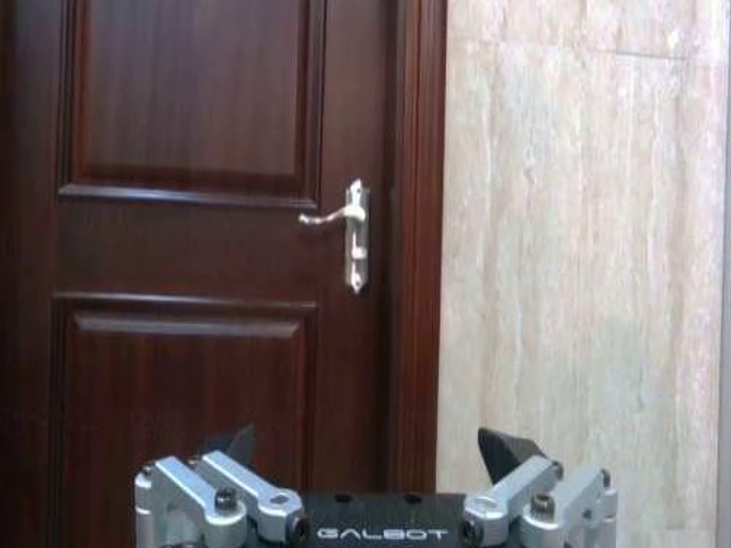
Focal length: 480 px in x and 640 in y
1. Estimate the distance between the camera and pixel [404, 83].
A) 0.764 meters
B) 1.620 meters
A) 0.764 meters
2. Any idea how far pixel [660, 414] is from pixel [93, 90]?
A) 1.030 meters
B) 2.248 meters
C) 10.703 meters
D) 4.905 meters
A) 1.030 meters
3. How far from pixel [96, 133] is pixel [366, 5]?
A) 0.495 meters
B) 0.996 meters
A) 0.495 meters
4. From where this photo was taken, how far away is pixel [366, 5]?
A) 0.852 meters
B) 0.535 meters
A) 0.852 meters
5. Taking depth into account, what's the distance between pixel [404, 83] and pixel [89, 287]?
A) 0.368 meters
B) 0.580 meters
C) 0.914 meters
B) 0.580 meters
6. Camera-to-pixel [93, 90] range?
A) 0.217 meters
B) 0.332 meters
C) 0.508 meters
D) 0.778 meters
D) 0.778 meters
